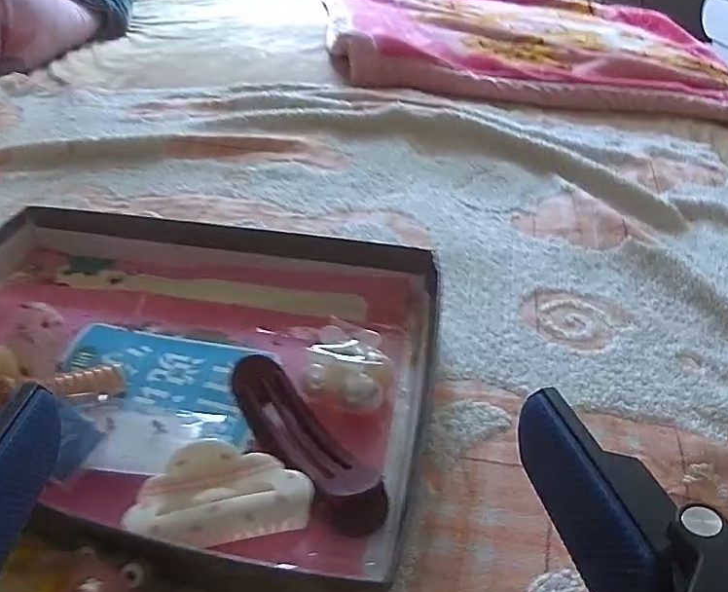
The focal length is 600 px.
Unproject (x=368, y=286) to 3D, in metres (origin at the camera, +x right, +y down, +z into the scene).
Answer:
(0.003, -0.006, 0.381)

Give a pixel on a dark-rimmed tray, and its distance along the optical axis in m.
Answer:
(247,576), 0.194 m

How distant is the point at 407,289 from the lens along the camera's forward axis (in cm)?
37.7

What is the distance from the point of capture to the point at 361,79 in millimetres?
730

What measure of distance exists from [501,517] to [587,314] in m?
0.172

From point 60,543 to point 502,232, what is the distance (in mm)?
375

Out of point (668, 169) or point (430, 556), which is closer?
point (430, 556)

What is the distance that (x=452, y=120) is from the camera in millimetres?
612

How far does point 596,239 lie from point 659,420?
18.5 centimetres

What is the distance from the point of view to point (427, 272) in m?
0.370

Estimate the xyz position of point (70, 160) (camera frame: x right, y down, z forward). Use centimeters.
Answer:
(-30.3, -13.8, 55.6)

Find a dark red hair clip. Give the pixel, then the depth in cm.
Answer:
(306, 440), 27.4 cm

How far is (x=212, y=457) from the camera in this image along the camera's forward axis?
23.5 centimetres

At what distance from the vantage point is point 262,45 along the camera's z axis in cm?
98.3

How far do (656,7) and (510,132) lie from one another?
7.990ft

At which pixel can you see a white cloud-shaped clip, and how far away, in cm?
(218, 499), 22.4 cm

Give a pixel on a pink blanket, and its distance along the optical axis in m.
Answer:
(539, 51), 0.906 m

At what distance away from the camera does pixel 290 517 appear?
0.228 metres

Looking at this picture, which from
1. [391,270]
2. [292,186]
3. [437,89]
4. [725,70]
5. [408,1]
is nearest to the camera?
[391,270]

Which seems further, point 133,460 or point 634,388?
point 634,388

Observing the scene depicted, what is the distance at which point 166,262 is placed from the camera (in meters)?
0.399
